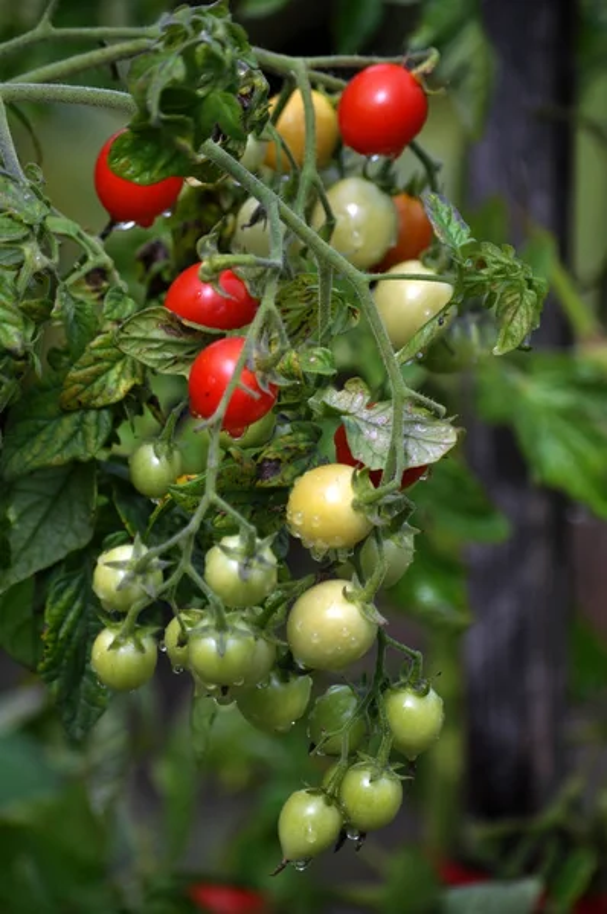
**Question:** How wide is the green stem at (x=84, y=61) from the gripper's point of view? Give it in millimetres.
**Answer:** The green stem at (x=84, y=61): about 5 millimetres.

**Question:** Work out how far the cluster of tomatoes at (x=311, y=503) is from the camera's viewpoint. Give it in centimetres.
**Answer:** I'd say 55.0 centimetres.

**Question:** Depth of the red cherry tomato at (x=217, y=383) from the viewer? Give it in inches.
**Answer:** It's roughly 22.0 inches from the lens.

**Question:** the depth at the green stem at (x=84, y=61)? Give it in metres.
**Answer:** Close to 0.627 metres.

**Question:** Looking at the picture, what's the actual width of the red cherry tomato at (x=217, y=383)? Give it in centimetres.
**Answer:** Roughly 2.5 centimetres.

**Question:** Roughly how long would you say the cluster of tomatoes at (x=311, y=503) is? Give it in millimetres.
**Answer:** I'd put the cluster of tomatoes at (x=311, y=503) at 220 millimetres.

